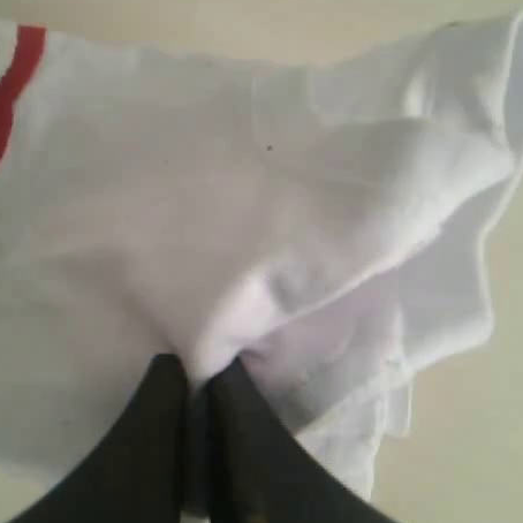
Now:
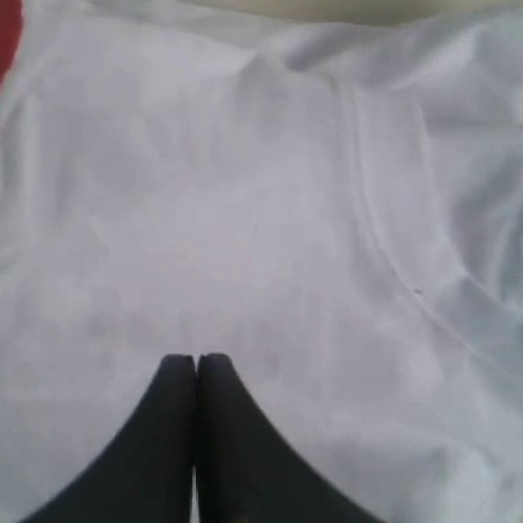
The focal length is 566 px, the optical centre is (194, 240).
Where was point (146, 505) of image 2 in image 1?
on the gripper
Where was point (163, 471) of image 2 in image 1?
on the gripper
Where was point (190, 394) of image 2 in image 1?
on the gripper
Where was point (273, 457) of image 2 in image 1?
on the gripper
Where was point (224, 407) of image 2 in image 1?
on the gripper
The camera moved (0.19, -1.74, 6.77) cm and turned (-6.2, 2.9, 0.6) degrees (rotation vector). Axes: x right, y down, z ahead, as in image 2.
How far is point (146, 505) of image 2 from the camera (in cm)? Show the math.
In image 1: it moves with the camera, so can't triangulate
Estimated depth ≈ 6.7 cm
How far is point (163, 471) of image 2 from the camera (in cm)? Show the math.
In image 1: it moves with the camera, so can't triangulate
Estimated depth ≈ 7.5 cm
